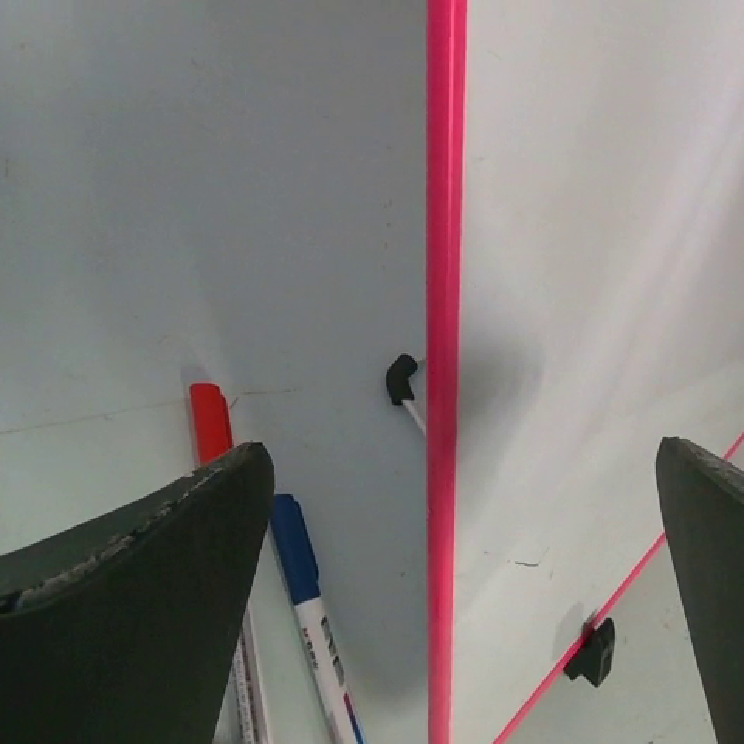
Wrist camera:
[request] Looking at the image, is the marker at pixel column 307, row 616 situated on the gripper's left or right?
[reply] Left, I think.
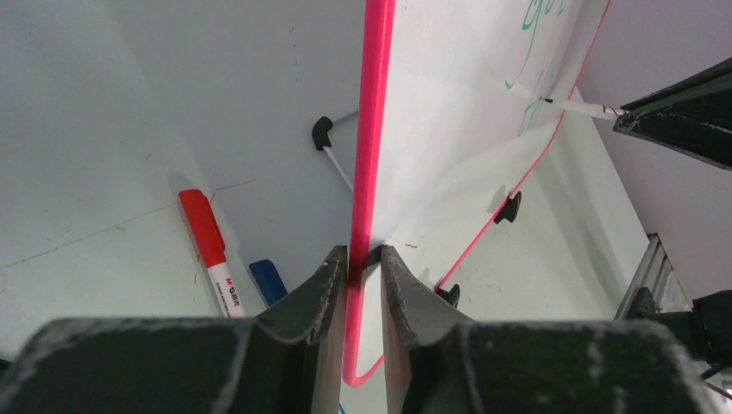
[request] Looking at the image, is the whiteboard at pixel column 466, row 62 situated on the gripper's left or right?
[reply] Right, I think.
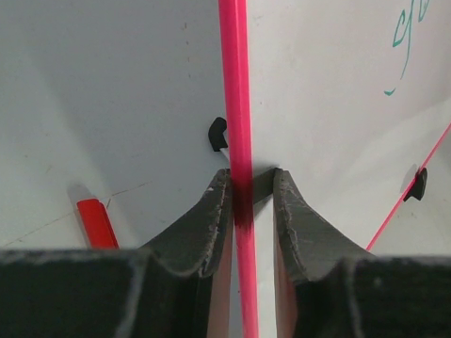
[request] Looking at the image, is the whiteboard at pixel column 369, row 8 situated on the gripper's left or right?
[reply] Right, I think.
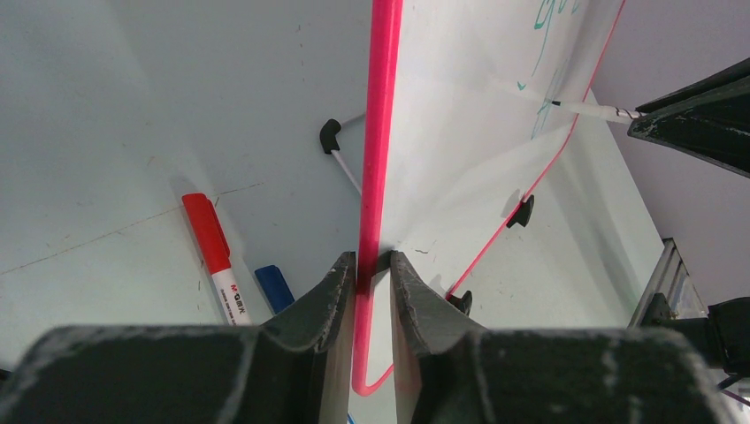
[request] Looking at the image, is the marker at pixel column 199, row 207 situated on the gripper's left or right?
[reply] Left, I think.
